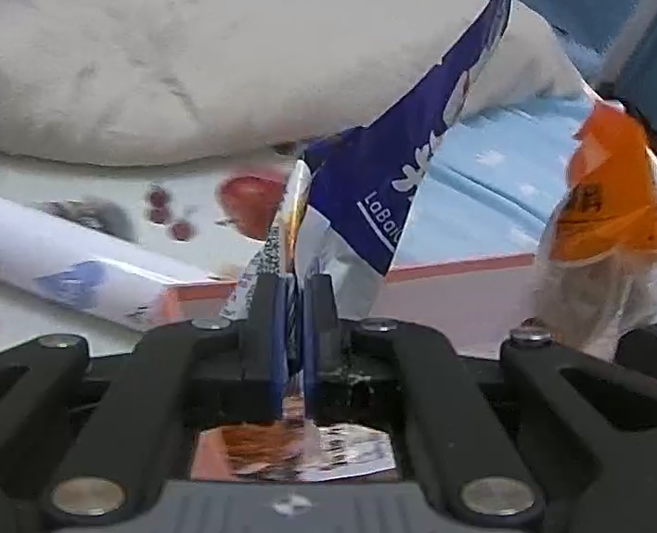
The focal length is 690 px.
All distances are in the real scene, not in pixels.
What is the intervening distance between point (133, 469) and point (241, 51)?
0.639 metres

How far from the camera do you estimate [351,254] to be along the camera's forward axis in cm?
17.8

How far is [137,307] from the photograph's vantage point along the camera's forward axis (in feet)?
1.554

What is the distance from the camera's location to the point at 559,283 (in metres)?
0.224

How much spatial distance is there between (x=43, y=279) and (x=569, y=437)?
1.475ft

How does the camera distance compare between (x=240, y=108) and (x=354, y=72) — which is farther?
(x=354, y=72)

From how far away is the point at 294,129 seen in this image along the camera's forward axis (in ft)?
2.172

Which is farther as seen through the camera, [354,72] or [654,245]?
[354,72]

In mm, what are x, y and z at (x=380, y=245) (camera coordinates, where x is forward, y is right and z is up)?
(180, 14, 5)

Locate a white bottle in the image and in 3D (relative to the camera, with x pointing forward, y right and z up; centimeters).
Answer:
(54, 252), at (46.1, -19.1, 0.5)

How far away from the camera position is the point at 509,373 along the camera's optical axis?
0.098m

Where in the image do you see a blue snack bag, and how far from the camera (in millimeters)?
(417, 150), 179 millimeters

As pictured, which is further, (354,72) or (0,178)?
(354,72)

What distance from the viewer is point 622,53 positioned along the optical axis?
234.1 centimetres

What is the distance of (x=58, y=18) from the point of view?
23.84 inches

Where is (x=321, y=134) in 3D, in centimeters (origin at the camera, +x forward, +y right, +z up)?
(69.4, -0.7, 13.3)

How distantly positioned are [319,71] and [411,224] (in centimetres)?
17.9

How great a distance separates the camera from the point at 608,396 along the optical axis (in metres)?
0.090

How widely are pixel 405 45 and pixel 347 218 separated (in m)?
0.603
